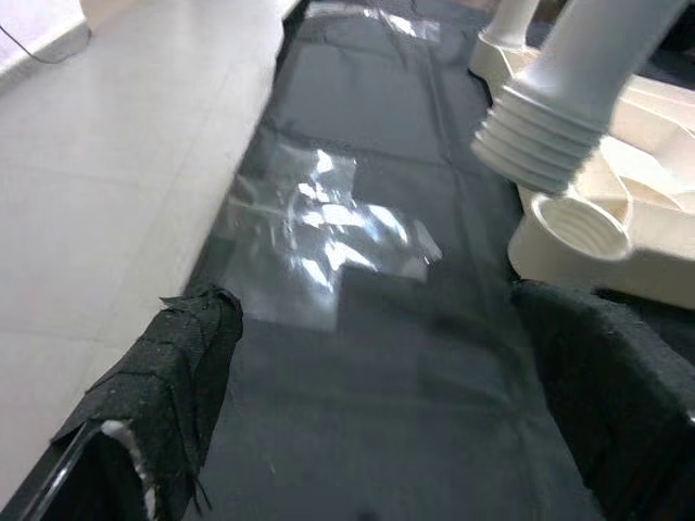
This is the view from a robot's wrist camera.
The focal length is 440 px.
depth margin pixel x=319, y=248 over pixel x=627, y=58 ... 7 centimetres.
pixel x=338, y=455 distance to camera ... 16 centimetres.
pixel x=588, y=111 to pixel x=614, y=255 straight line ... 10 centimetres.
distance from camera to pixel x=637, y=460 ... 6 centimetres.
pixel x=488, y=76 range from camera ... 46 centimetres.
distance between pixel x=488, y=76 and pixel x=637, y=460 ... 47 centimetres.
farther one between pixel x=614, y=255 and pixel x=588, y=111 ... Pixel x=614, y=255.
